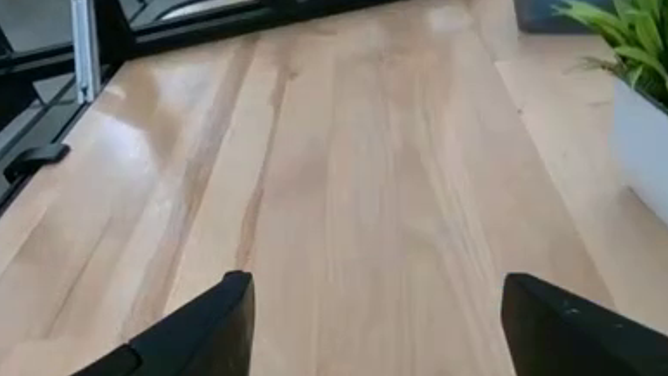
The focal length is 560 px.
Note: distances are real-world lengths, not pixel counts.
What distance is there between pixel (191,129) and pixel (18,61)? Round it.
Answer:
approx. 41 centimetres
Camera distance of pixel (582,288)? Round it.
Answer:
approx. 27 centimetres
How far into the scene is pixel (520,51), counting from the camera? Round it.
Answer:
approx. 49 centimetres
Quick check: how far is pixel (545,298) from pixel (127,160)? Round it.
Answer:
approx. 45 centimetres
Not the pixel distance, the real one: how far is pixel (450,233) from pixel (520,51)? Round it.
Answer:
approx. 24 centimetres
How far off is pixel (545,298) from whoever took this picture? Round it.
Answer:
approx. 9 centimetres
